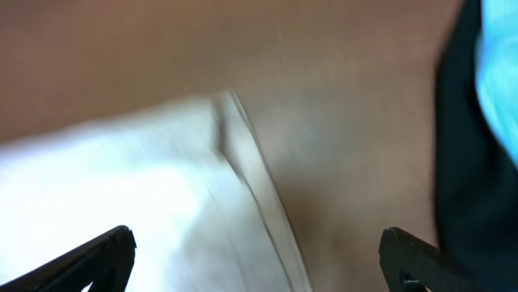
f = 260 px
Please report the left/right offset of the black garment near (x=477, y=173) from the gripper.
That's 141 millimetres to the right.
What distance separates the black garment near (x=477, y=173) from the camera?
Estimated at 166 millimetres.
